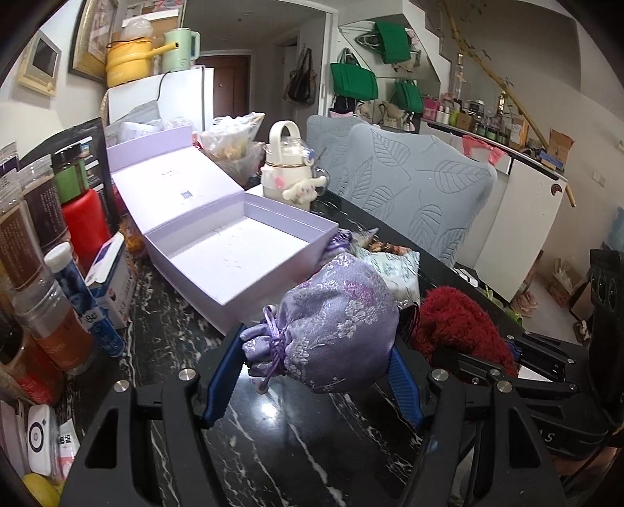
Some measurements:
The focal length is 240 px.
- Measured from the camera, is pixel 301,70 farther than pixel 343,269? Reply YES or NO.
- YES.
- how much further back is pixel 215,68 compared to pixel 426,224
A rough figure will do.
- About 2056 millimetres.
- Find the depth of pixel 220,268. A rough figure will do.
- The camera is 341 millimetres from pixel 220,268.
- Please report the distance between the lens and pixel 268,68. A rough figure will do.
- Somewhere near 2537 millimetres.
